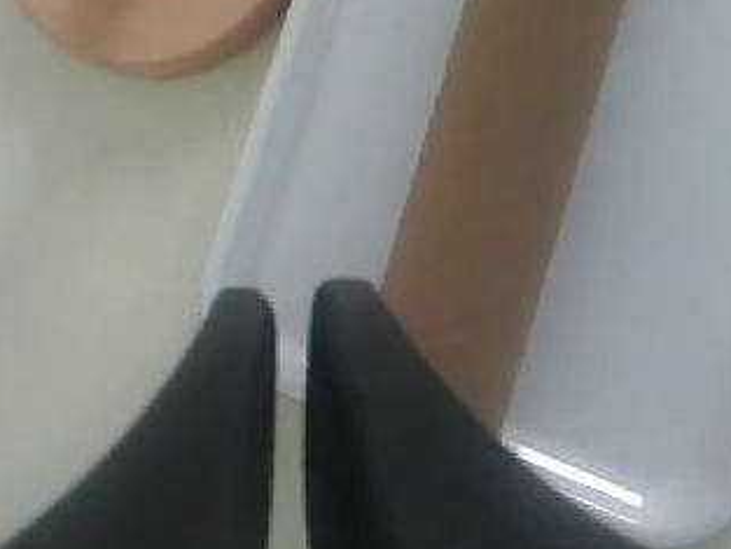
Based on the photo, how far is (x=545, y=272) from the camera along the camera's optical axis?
39.6 centimetres

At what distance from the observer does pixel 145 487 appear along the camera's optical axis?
79 mm

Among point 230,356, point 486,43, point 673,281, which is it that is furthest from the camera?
point 673,281

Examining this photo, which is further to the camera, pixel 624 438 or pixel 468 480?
pixel 624 438

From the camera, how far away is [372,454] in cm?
8.5

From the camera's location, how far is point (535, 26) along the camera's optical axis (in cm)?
35.5

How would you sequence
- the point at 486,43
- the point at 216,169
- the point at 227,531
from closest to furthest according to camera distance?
the point at 227,531, the point at 486,43, the point at 216,169

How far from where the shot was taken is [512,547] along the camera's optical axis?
7.2cm

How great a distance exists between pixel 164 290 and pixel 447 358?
0.12 m

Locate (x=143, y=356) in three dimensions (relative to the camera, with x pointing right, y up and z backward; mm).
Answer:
(-87, -32, -452)

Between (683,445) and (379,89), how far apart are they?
0.16 metres

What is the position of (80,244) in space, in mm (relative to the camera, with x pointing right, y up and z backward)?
(-113, 12, -454)

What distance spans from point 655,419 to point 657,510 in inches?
1.17

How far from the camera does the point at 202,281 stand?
442 mm

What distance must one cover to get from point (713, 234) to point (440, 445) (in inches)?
12.77

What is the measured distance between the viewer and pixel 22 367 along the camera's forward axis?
467 mm

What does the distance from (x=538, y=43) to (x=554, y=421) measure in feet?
0.44

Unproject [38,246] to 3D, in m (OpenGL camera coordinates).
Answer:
(-0.132, 0.011, -0.459)

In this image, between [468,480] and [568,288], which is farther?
[568,288]

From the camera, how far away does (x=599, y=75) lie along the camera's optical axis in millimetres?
373

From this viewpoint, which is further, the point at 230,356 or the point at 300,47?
the point at 300,47

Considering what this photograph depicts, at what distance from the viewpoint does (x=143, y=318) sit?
451 millimetres

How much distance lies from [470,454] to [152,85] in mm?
374
